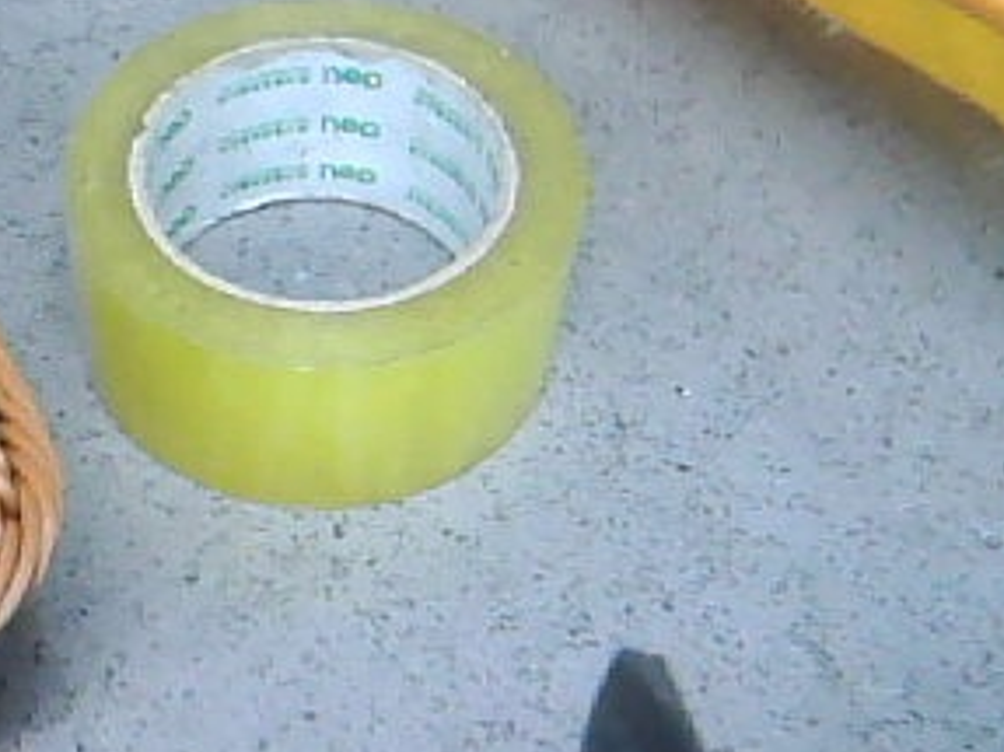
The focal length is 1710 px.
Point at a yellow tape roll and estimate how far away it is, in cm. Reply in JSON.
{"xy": [323, 99], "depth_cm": 39.5}
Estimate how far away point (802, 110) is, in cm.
43.3
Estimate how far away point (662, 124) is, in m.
0.432
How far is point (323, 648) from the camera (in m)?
0.345
